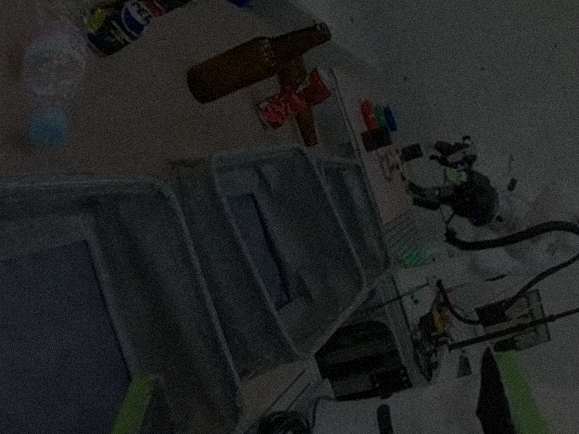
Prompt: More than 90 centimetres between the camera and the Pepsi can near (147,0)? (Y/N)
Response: N

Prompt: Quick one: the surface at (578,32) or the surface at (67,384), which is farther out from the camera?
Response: The surface at (578,32)

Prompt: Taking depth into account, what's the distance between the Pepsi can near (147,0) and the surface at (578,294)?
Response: About 319.9 centimetres

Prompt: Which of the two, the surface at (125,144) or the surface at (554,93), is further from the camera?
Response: The surface at (554,93)

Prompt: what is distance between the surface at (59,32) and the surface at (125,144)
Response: About 14.7 centimetres

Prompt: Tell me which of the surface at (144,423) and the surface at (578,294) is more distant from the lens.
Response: The surface at (578,294)

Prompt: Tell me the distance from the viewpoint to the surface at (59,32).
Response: About 44.4 centimetres

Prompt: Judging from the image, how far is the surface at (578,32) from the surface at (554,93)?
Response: About 41.5 centimetres

